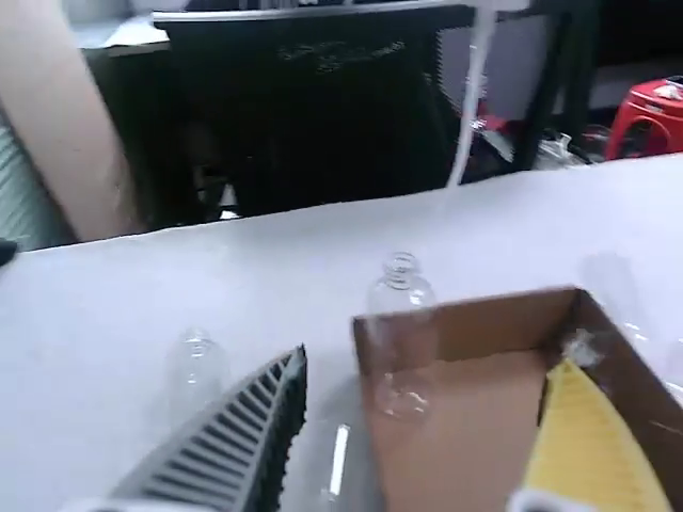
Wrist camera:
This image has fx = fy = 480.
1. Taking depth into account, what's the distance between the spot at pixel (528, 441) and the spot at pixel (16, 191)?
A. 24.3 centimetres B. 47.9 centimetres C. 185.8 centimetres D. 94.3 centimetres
D.
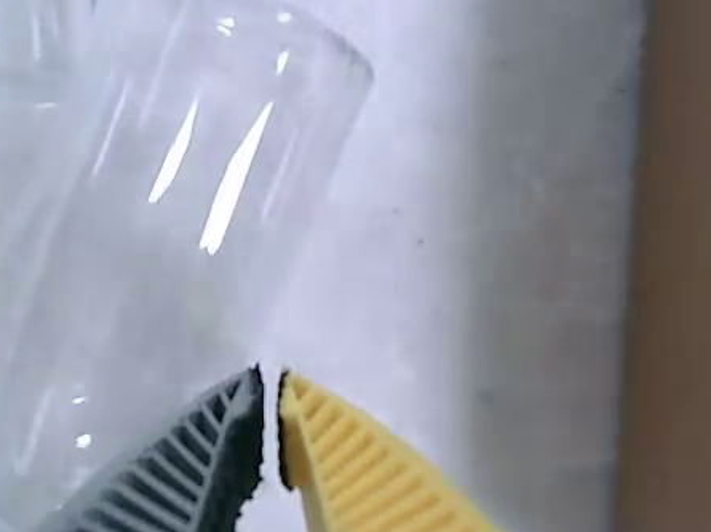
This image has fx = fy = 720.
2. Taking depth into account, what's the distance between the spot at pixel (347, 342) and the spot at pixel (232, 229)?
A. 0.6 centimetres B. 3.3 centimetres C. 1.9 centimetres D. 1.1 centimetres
B.
